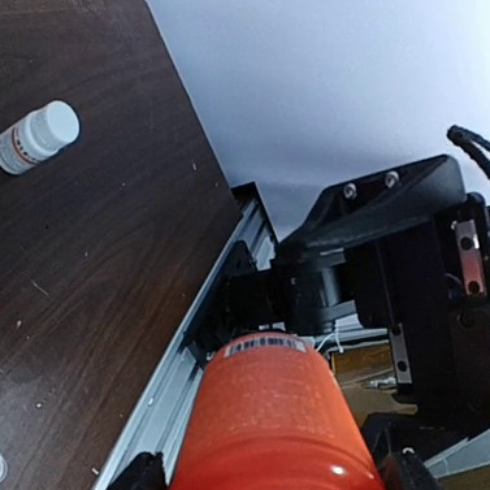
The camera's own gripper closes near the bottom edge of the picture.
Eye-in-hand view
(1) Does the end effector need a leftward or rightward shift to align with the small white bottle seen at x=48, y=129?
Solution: left
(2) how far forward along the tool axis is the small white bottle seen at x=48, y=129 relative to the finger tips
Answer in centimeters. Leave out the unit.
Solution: 18.3
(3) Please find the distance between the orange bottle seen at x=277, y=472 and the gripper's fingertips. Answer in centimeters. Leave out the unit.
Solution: 2.2
